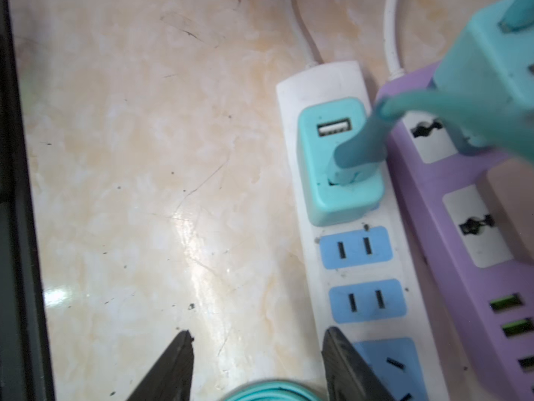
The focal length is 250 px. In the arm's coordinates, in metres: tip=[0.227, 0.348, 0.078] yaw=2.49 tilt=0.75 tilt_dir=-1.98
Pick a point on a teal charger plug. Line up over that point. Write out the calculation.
Teal charger plug: at (526, 69)
Spot straight below the gripper: (278, 313)
Offset right in the picture ≈ 0.096 m
Offset up in the picture ≈ 0.084 m
Picture right, in the arm's axes = (cos(yaw), sin(yaw)) = (cos(2.49), sin(2.49)) = (-0.795, 0.606)
Picture up, in the arm's axes = (-sin(yaw), cos(yaw)) = (-0.606, -0.795)
Move = offset right * picture right + offset up * picture up = 0.096 * (-0.795, 0.606) + 0.084 * (-0.606, -0.795) = (-0.127, -0.009) m
Goal = tip + move = (0.227, 0.348) + (-0.127, -0.009) = (0.100, 0.339) m
Length of the move = sqrt((-0.127)^2 + (-0.009)^2) = 0.127 m
Already lined up (within 0.02 m)? 0.127 >= 0.02, so no
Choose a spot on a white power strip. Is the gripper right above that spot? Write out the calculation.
White power strip: at (331, 82)
Spot straight below the gripper: (278, 313)
Offset right in the picture ≈ 0.039 m
Offset up in the picture ≈ 0.124 m
Picture right, in the arm's axes = (cos(yaw), sin(yaw)) = (cos(2.49), sin(2.49)) = (-0.795, 0.606)
Picture up, in the arm's axes = (-sin(yaw), cos(yaw)) = (-0.606, -0.795)
Move = offset right * picture right + offset up * picture up = 0.039 * (-0.795, 0.606) + 0.124 * (-0.606, -0.795) = (-0.106, -0.075) m
Goal = tip + move = (0.227, 0.348) + (-0.106, -0.075) = (0.121, 0.273) m
Length of the move = sqrt((-0.106)^2 + (-0.075)^2) = 0.130 m
Lined up (within 0.02 m)? 0.130 >= 0.02, so no
